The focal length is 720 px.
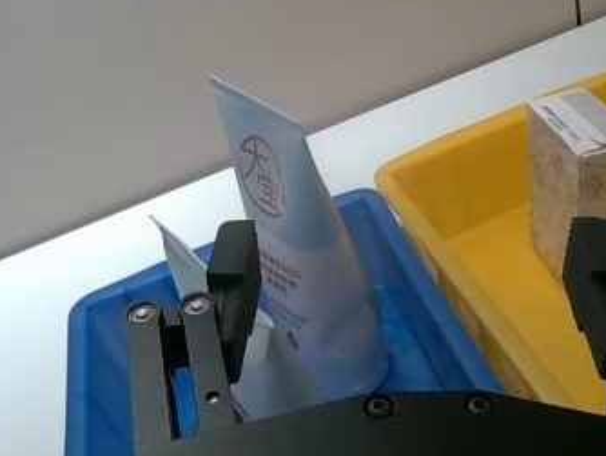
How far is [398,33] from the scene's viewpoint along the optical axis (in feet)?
1.96

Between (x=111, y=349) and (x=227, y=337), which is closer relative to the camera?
(x=227, y=337)

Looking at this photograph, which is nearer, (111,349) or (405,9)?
(111,349)

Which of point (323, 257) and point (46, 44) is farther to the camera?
point (46, 44)

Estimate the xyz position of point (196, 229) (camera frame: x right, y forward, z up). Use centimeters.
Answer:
(-7.5, 52.6, 0.0)

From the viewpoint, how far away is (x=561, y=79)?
1.968 ft

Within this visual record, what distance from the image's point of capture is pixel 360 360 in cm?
34.4

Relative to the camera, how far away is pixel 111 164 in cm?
55.3

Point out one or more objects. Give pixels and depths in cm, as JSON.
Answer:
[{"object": "red-print tube", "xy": [283, 237], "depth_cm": 29.1}]

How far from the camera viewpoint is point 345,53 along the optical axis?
0.59 m

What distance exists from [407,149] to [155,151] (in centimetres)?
19.5

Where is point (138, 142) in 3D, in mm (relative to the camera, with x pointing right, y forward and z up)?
(-123, 553, 66)

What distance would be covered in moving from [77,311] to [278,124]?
19.5 centimetres

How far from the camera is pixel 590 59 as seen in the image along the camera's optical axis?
617 mm

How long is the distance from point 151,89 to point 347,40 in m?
0.16

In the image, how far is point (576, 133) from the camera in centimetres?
34.1

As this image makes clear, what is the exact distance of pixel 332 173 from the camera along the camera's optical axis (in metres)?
0.55

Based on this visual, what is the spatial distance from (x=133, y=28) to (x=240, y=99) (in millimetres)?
275
